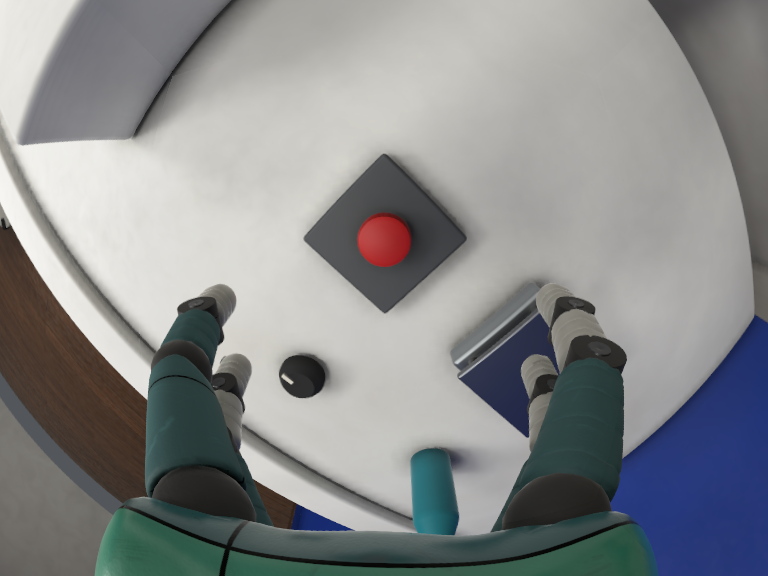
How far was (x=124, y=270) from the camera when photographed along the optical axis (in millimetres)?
342

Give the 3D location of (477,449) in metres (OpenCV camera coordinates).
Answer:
(0.150, 0.259, 0.441)

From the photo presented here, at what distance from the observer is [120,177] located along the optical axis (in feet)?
0.966

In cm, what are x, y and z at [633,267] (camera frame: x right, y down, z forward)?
(33.4, -2.7, 32.6)

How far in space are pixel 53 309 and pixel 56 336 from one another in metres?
0.267

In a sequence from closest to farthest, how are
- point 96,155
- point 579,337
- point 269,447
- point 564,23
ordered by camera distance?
1. point 579,337
2. point 564,23
3. point 96,155
4. point 269,447

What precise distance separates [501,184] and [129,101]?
16.66 inches

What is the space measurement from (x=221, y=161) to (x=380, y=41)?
0.694ft

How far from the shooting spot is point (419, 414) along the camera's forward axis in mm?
412

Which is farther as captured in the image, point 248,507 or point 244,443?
point 244,443

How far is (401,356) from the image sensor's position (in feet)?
1.234

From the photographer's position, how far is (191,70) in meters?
0.251

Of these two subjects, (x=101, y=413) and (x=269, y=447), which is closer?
(x=269, y=447)

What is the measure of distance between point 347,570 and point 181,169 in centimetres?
39.6

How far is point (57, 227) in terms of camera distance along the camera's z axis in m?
0.316

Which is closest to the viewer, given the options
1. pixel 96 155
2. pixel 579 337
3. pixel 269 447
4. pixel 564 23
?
pixel 579 337

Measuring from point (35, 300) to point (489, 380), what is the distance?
2990 millimetres

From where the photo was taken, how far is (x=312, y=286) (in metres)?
0.345

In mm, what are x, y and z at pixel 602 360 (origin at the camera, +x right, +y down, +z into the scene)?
(56, 19, 66)

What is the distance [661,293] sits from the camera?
13.32 inches

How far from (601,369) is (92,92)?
404 mm

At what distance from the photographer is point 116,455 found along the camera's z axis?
191.6cm

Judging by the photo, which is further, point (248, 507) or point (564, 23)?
point (564, 23)
